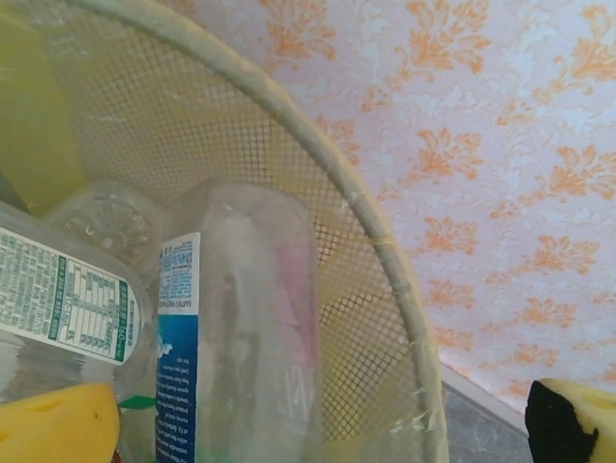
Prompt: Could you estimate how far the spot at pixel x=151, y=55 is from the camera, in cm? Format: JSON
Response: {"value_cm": 16.2}

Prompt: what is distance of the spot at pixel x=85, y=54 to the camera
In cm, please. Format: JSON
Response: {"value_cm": 15.6}

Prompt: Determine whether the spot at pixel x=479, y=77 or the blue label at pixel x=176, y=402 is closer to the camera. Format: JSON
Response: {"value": "blue label at pixel x=176, y=402"}

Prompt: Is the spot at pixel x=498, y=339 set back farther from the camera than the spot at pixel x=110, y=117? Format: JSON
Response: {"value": true}

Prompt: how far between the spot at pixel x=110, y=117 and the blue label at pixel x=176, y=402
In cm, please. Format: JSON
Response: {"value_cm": 11.3}

